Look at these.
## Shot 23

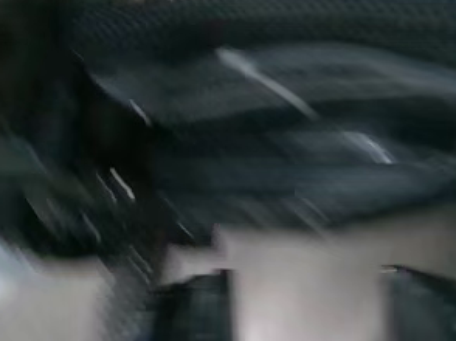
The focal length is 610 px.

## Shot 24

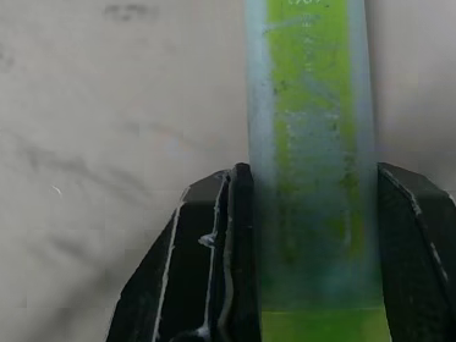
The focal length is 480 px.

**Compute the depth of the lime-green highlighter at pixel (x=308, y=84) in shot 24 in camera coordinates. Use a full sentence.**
The lime-green highlighter at pixel (x=308, y=84) in shot 24 appears at a camera distance of 3.6 inches.

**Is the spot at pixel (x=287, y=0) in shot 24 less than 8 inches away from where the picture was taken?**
yes

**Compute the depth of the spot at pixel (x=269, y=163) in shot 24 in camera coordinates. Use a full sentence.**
The spot at pixel (x=269, y=163) in shot 24 sits 3.6 inches from the camera.

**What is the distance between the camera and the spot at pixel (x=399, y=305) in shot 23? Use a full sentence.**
From the lens, the spot at pixel (x=399, y=305) in shot 23 is about 3.3 inches away.

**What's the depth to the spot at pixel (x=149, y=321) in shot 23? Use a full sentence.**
The photo places the spot at pixel (x=149, y=321) in shot 23 at a depth of 3.0 inches.

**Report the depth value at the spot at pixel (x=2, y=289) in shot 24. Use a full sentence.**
The spot at pixel (x=2, y=289) in shot 24 is at a depth of 4.2 inches.

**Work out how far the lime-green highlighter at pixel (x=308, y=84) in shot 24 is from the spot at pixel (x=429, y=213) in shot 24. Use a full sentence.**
The estimated distance from the spot at pixel (x=429, y=213) in shot 24 to the lime-green highlighter at pixel (x=308, y=84) in shot 24 is 1.4 inches.

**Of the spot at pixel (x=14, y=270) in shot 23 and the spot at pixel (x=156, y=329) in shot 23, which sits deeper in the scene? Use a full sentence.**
Of the spot at pixel (x=14, y=270) in shot 23 and the spot at pixel (x=156, y=329) in shot 23, the one with the larger depth is the spot at pixel (x=14, y=270) in shot 23.

